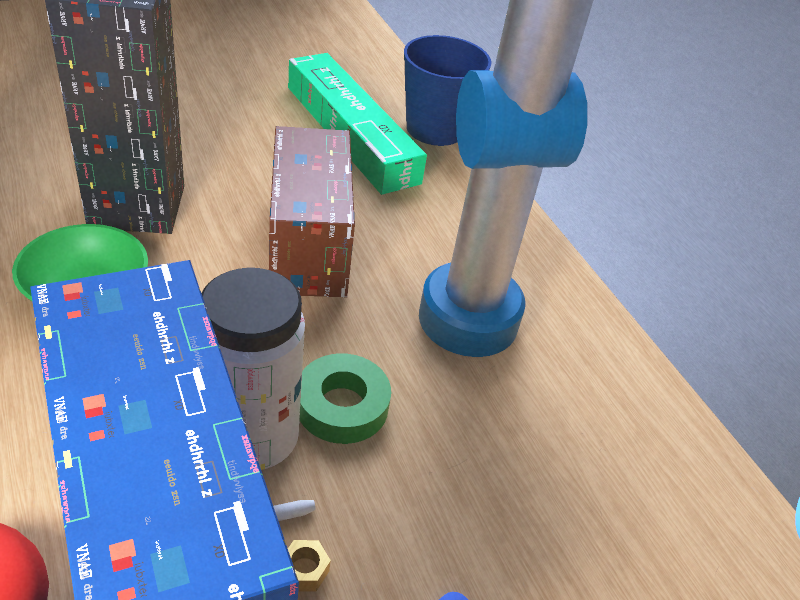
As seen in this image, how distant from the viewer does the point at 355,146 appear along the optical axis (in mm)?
788

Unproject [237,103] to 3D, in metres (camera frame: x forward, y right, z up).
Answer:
(0.855, -0.169, 0.205)

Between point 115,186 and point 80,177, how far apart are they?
0.027 meters

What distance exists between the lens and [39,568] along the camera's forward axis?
42.6cm

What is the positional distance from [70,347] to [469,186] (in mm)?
318

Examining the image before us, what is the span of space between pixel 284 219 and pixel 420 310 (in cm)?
12.9

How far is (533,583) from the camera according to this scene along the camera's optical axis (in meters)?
0.505

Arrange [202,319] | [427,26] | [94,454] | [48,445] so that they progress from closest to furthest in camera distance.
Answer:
[94,454], [202,319], [48,445], [427,26]

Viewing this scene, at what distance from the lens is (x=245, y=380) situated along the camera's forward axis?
0.469 metres

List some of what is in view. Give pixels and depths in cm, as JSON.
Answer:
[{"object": "box", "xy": [121, 109], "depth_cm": 61.1}]

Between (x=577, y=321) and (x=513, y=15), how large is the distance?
287 mm

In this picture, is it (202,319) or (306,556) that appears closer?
(202,319)

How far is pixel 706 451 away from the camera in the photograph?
1.956ft

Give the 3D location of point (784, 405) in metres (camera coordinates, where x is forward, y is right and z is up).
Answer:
(1.593, 0.746, -0.205)

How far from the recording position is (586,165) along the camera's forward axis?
2.120 m

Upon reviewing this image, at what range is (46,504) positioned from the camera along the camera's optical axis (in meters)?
0.504

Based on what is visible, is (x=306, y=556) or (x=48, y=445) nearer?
(x=306, y=556)

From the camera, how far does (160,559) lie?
26.0 cm
